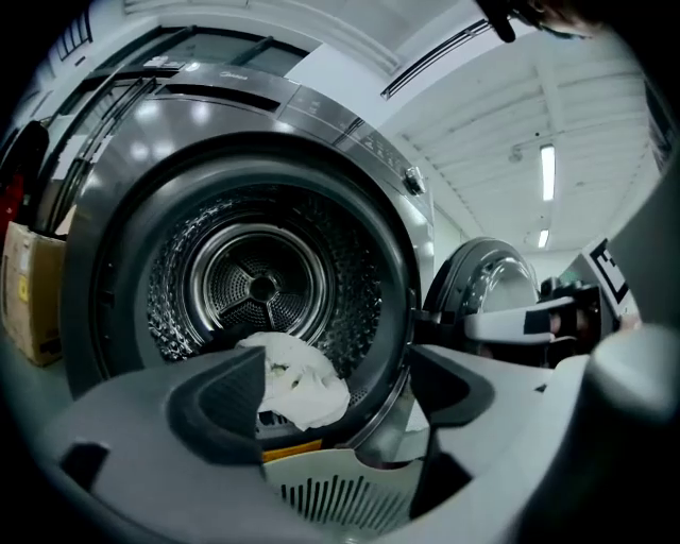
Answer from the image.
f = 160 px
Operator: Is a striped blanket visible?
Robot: no
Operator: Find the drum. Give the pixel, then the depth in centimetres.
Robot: <260, 287>, 56.1 cm
